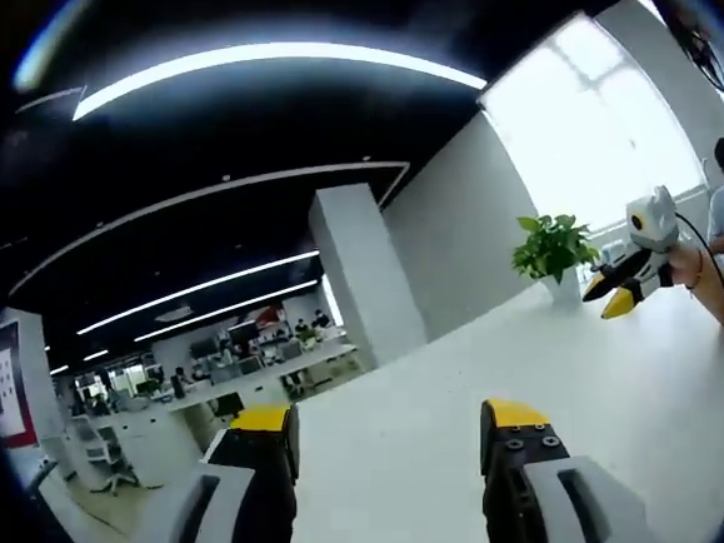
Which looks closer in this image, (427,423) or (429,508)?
(429,508)

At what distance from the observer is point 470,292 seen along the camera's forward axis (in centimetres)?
283.7

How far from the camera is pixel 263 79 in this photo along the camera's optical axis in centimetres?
139.1

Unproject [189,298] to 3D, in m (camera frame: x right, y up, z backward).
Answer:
(-3.197, -0.451, -4.112)

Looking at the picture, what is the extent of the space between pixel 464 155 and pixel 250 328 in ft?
13.592

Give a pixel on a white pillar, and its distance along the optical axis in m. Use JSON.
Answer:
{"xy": [364, 269], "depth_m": 2.920}

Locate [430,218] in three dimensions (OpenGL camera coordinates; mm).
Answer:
(854, 672, -3195)

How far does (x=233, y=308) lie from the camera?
436.8 centimetres

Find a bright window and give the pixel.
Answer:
(595, 119)

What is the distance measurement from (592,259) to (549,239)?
0.197m

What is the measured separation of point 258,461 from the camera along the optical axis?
0.064 meters

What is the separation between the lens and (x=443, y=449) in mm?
336

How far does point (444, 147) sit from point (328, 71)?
1.701m

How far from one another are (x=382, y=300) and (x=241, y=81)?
2495 millimetres

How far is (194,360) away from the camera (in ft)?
12.921

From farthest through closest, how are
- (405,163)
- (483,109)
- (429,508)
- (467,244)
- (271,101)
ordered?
(405,163) → (467,244) → (483,109) → (271,101) → (429,508)

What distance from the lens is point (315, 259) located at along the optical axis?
4.825m

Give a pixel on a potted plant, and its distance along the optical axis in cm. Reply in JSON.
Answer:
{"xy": [552, 250], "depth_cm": 76.5}

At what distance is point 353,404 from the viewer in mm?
721

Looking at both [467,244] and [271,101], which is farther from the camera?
[467,244]
